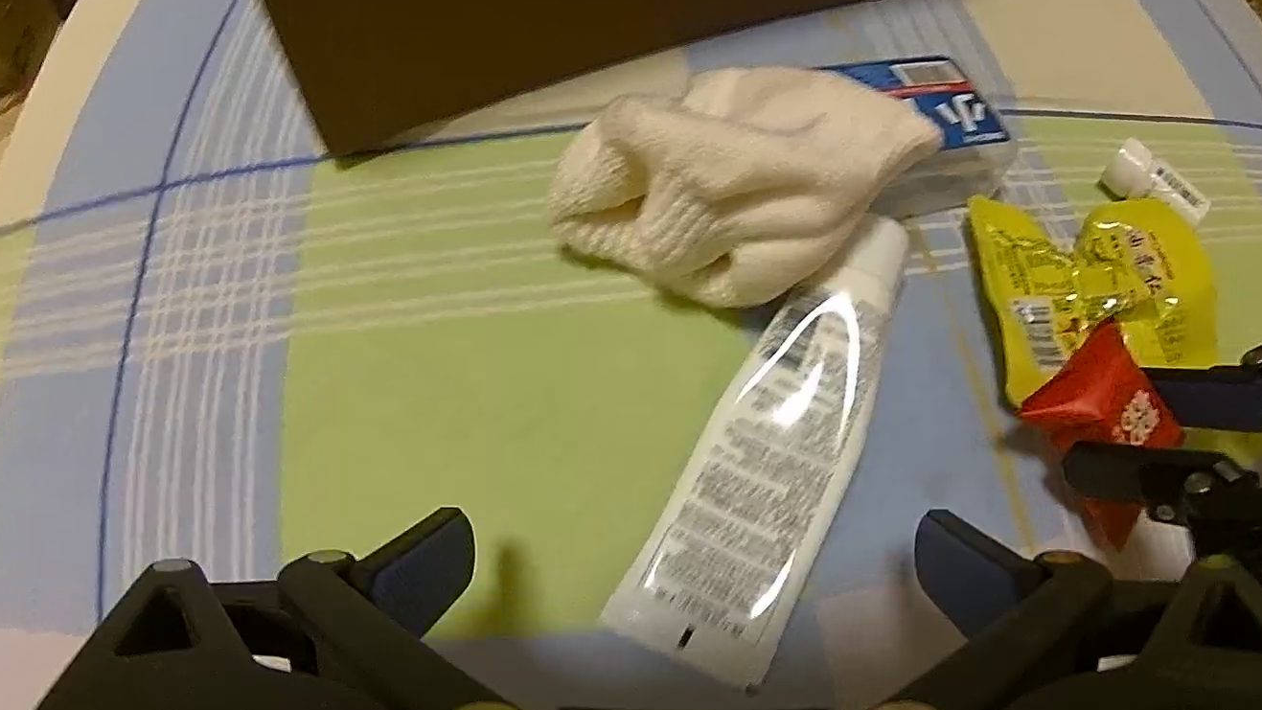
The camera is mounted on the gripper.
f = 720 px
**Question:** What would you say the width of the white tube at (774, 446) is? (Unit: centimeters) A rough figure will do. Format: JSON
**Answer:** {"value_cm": 4}

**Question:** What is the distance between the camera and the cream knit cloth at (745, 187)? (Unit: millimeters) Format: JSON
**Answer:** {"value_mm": 175}

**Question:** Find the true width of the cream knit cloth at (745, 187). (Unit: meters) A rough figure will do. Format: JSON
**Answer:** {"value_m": 0.08}

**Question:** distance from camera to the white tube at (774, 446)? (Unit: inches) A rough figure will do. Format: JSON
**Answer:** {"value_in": 7}

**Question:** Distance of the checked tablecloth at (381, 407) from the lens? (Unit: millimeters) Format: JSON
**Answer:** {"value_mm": 197}

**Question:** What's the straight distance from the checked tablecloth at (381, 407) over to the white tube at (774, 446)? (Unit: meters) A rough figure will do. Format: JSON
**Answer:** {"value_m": 0.11}

